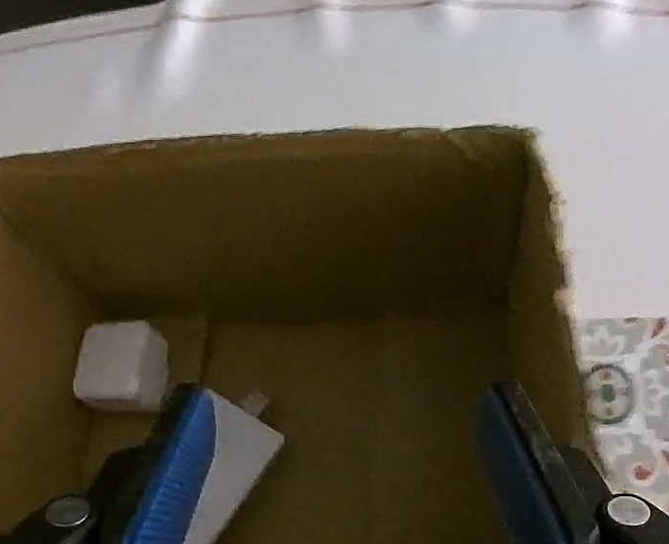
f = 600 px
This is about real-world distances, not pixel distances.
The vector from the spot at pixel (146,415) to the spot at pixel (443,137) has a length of 219 mm.
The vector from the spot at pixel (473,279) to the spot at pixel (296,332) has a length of 103 mm.
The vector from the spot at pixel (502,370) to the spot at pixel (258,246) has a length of 134 mm.
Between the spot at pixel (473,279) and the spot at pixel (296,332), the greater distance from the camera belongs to the spot at pixel (296,332).
